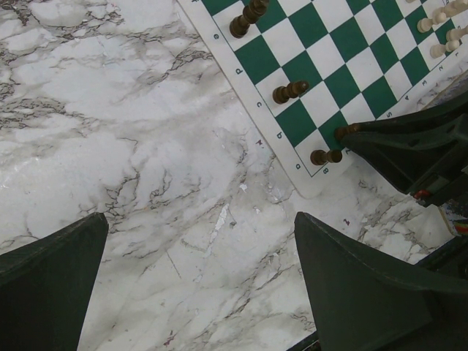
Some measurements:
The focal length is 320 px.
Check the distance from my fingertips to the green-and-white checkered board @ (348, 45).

30.1 centimetres.

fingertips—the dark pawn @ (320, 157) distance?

21.7 centimetres.

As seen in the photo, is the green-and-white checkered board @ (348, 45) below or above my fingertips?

Above.

